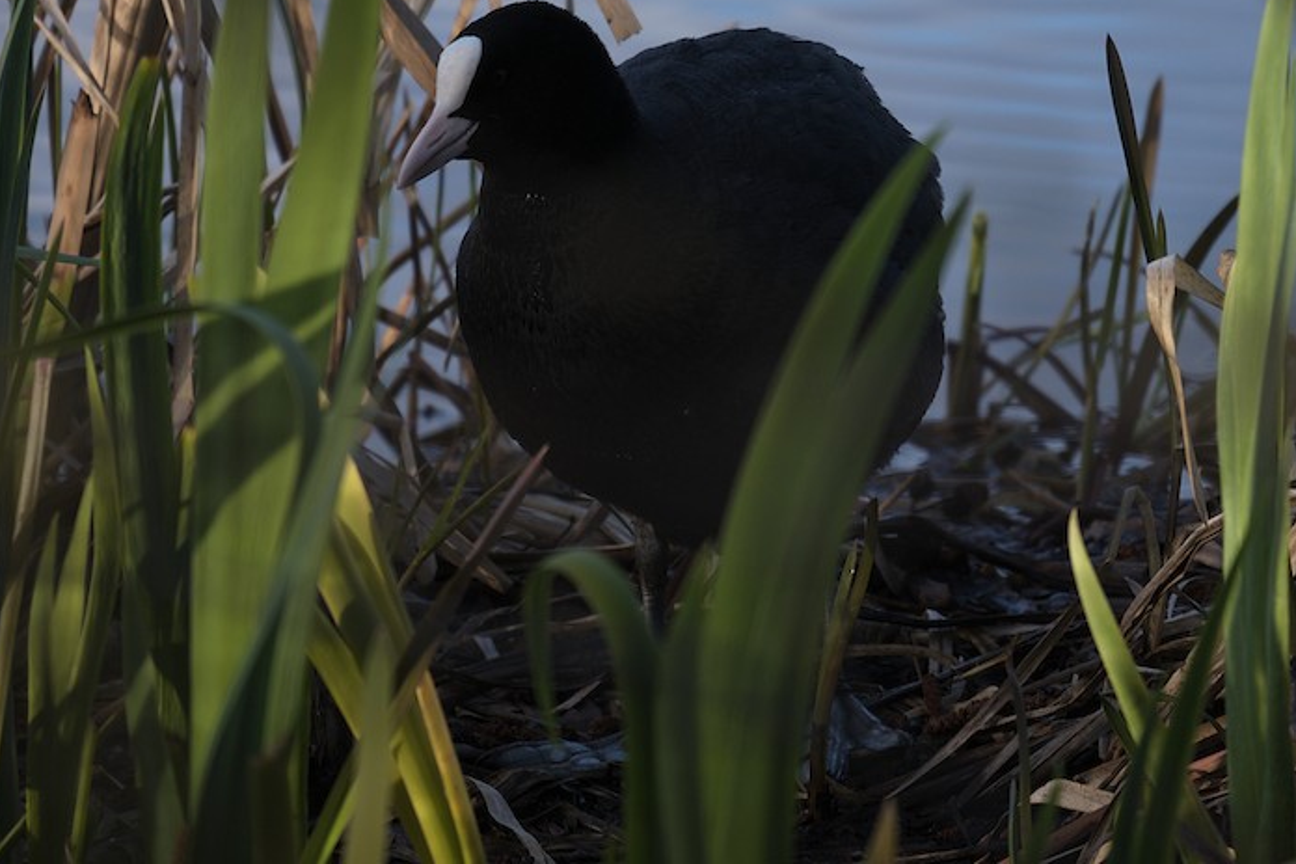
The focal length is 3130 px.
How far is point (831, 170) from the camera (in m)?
1.214
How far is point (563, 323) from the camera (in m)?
1.120
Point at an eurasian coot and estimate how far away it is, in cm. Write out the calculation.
Pixel: (656, 241)
Endpoints: (583, 23), (704, 537)
Size in pixels = √((704 - 583)² + (537 - 23)²) = 528 px
Actual size ≈ 19.1 cm
Depth = focal length × actual size / size in pixels = 3130 × 19.1 / 528 = 113.2 cm
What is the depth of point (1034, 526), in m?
1.284
